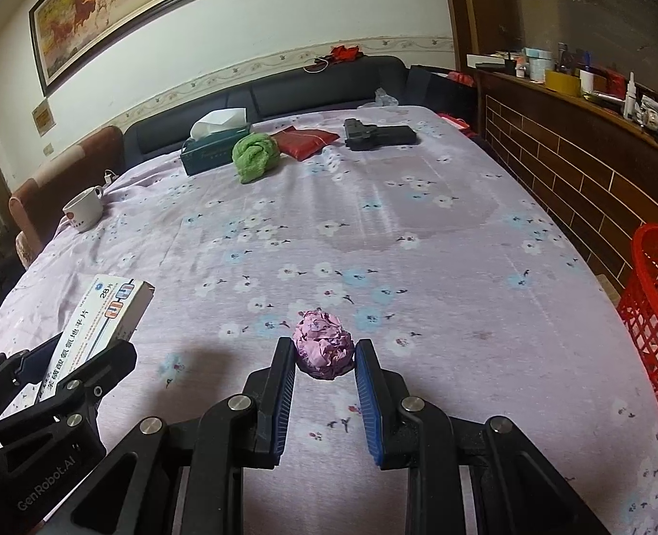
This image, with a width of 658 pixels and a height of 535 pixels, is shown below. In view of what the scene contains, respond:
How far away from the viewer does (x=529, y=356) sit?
14.7 centimetres

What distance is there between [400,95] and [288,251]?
1.317 m

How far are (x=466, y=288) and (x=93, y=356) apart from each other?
238 mm

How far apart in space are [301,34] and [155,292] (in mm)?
1700

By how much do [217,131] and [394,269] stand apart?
18.39 inches

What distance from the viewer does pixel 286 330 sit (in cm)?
20.0

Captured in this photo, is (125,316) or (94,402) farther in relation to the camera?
(125,316)

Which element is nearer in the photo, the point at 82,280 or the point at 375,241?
the point at 375,241

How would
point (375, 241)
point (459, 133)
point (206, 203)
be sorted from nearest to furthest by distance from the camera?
point (375, 241) < point (206, 203) < point (459, 133)

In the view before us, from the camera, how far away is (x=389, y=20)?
3.958ft

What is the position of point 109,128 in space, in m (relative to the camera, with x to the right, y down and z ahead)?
(-1.544, -0.994, 1.480)

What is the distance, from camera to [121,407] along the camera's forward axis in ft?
0.527

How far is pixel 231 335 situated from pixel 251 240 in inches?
4.70

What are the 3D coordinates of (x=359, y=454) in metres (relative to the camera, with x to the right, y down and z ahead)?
(0.016, 0.096, 0.130)

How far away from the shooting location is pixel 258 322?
21.0 centimetres

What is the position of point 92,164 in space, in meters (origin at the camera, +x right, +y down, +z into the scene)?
(-1.485, -0.661, 1.335)

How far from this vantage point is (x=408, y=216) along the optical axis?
28.0cm

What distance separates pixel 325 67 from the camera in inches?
50.61

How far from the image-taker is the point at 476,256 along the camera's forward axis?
221mm

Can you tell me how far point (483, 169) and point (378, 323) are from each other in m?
0.272

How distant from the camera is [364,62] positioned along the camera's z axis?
126.8cm

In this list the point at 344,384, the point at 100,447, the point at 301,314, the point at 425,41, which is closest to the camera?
the point at 100,447
